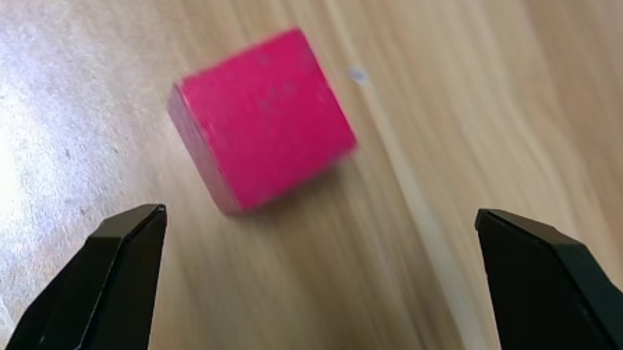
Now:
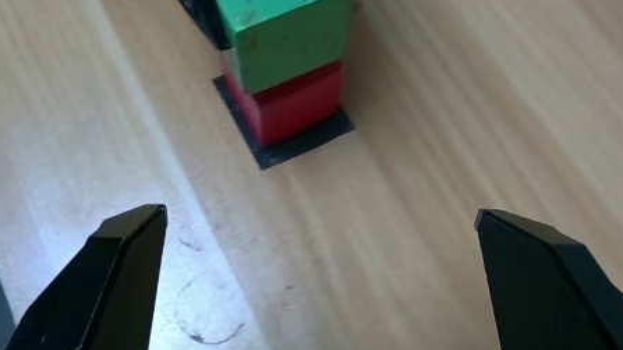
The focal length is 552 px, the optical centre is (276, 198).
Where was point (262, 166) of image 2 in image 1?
out of view
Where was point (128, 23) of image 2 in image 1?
out of view
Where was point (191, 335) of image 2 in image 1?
out of view
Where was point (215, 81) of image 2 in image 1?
out of view
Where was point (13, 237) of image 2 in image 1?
out of view
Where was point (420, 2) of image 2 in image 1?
out of view
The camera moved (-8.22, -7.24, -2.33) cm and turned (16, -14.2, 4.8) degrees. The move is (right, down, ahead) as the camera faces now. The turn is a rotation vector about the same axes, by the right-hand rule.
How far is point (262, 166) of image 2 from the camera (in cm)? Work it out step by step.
In image 1: out of view, so can't triangulate
Depth ≈ 24.9 cm
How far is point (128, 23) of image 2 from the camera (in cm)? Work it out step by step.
In image 1: out of view, so can't triangulate
Depth ≈ 27.2 cm
